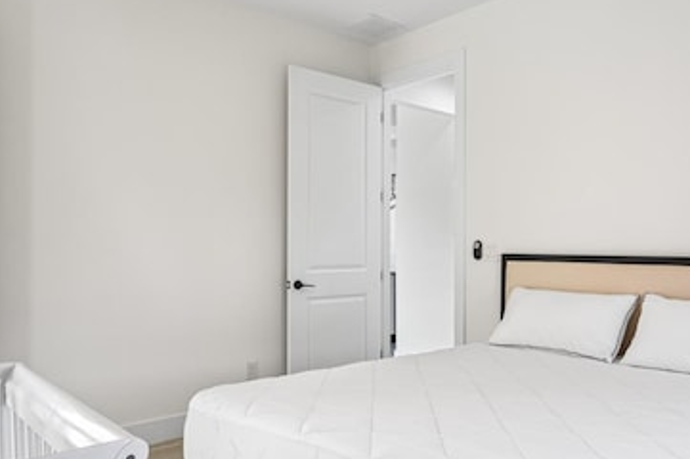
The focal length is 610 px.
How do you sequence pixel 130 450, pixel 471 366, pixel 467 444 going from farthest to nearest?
pixel 471 366
pixel 467 444
pixel 130 450

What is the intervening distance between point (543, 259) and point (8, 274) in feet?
8.76

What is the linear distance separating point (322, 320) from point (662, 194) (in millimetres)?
2253

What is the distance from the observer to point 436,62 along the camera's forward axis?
4.01 m

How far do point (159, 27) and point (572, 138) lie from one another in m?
2.36

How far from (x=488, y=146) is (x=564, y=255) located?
0.87 meters

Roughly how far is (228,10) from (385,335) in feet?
7.79

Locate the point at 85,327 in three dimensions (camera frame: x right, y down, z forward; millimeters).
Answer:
(-1311, 512, 3321)

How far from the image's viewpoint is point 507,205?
355 cm

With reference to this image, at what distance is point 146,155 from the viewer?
353 centimetres

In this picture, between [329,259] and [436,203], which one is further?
[436,203]

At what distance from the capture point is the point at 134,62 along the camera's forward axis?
352cm

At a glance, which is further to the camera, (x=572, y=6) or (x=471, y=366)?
(x=572, y=6)

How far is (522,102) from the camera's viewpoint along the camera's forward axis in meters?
3.47

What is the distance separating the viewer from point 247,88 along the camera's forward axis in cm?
392

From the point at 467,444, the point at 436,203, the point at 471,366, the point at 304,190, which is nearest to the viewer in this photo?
the point at 467,444

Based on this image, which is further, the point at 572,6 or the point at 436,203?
the point at 436,203

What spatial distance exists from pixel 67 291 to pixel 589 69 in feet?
9.59

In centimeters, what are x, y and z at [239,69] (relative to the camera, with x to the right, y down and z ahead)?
(-62, -97, 388)

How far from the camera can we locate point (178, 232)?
3.63 m

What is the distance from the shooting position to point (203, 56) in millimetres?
3742

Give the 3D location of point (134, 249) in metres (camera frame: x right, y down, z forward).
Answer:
(-1.12, 0.12, 3.49)

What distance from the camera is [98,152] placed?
339cm
